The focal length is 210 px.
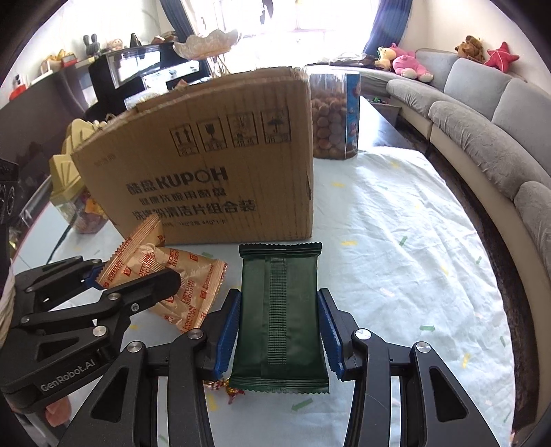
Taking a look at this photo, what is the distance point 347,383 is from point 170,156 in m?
0.210

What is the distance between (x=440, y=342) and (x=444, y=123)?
1058 millimetres

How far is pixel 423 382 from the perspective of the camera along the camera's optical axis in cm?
4.3

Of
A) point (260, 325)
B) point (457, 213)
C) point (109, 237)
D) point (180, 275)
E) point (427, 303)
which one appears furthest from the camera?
point (109, 237)

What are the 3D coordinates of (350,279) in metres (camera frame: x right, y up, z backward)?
(0.063, -0.038, -0.177)

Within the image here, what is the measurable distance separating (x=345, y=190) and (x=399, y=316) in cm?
16.6

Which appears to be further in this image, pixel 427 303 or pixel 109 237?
pixel 109 237

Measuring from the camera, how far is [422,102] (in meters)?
0.825

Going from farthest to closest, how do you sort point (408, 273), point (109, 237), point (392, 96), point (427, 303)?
point (392, 96)
point (109, 237)
point (408, 273)
point (427, 303)

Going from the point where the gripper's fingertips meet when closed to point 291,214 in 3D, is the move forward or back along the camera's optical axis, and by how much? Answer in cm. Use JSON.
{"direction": "forward", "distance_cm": 5.1}

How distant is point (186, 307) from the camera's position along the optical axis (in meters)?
0.123

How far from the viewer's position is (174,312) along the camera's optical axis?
4.72 inches

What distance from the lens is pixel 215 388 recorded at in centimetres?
12.4

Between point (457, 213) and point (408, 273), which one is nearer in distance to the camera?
point (408, 273)

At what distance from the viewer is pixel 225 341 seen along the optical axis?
0.242 feet

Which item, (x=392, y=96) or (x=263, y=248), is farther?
(x=392, y=96)

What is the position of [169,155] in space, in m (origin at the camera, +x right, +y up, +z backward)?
(-0.080, 0.060, -0.134)

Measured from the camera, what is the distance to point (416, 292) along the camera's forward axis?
0.157m

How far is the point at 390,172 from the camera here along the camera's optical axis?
0.276 m

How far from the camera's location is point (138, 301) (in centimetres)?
9.0

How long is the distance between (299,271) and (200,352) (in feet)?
0.237

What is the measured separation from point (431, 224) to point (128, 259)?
0.968 ft

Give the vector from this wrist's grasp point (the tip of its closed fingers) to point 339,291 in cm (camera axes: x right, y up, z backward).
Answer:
(5.1, -0.9, -4.2)

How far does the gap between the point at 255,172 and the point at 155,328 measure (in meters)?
0.165

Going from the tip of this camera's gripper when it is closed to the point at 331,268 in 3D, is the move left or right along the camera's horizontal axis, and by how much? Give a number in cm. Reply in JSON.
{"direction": "right", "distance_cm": 4.7}

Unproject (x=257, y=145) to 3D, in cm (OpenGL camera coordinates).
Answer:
(-1.4, 6.0, -13.0)

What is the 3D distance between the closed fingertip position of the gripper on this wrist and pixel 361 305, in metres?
0.077
